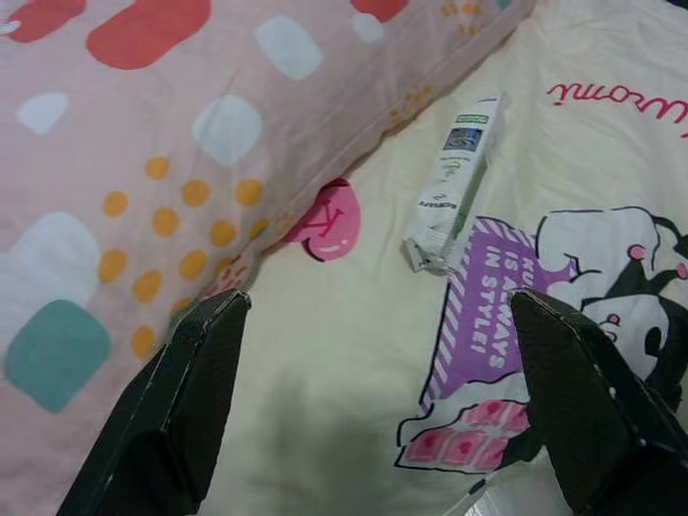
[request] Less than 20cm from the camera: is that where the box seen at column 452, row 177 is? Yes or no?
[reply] no
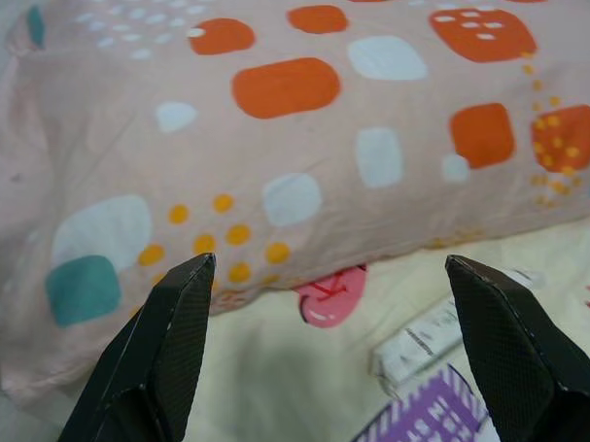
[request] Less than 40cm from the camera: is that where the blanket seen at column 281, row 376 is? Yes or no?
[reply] yes
